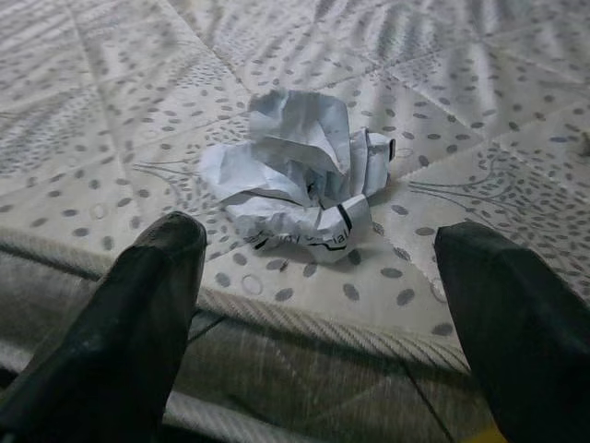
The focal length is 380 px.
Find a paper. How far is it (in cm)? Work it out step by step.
Pixel: (296, 185)
Endpoints: (248, 242), (346, 109)
Size in pixels = √((346 − 248)² + (242 − 109)²) = 165 px
Physical size ≈ 7.4 cm
Distance = focal length × physical size ÷ size in pixels = 380 × 7.4 ÷ 165 = 17.0 cm
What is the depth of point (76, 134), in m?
0.246
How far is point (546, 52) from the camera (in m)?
0.282
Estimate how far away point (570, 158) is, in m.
0.202
